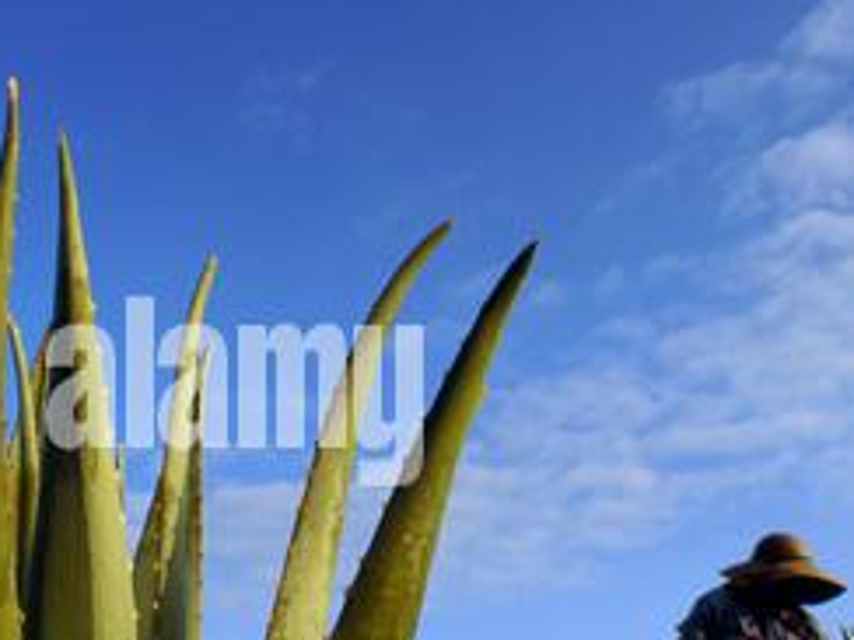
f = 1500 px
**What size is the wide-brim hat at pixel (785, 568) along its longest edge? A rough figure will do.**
Approx. 0.4 meters

